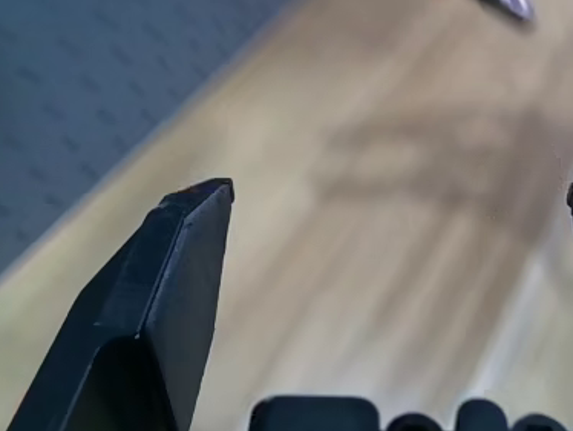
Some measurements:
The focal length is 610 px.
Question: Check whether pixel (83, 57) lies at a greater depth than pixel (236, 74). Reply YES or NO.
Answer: NO

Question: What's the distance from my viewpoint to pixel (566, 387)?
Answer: 0.268 m

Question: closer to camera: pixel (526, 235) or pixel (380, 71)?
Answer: Pixel (526, 235)

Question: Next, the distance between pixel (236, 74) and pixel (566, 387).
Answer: 0.270 m

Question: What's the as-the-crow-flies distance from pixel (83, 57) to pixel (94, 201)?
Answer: 0.086 m

